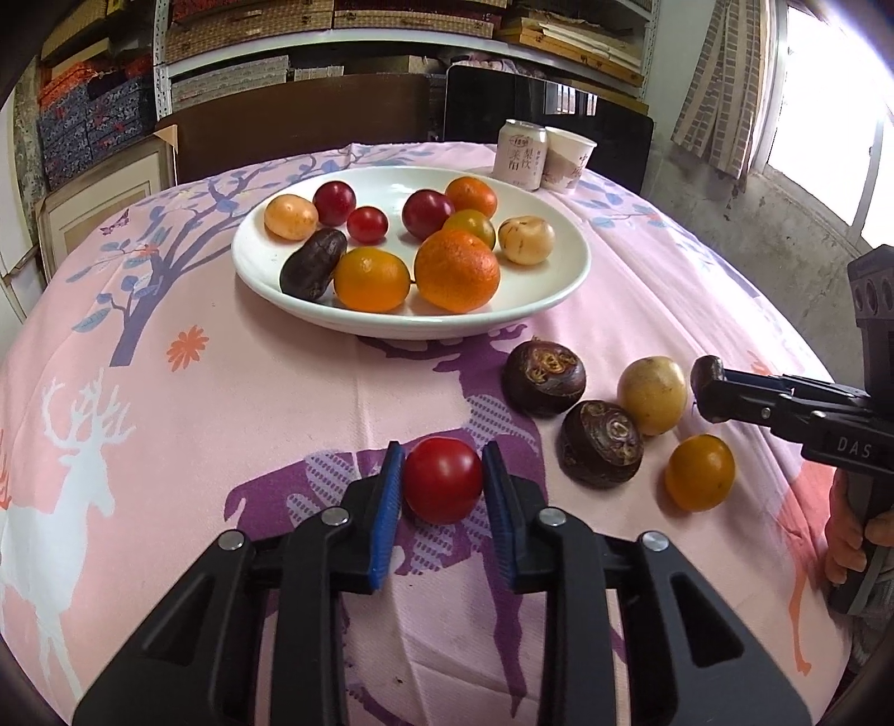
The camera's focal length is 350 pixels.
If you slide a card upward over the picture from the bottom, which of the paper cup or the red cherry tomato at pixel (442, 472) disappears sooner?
the red cherry tomato
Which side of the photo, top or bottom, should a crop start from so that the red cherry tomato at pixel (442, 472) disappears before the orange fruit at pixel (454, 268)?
bottom
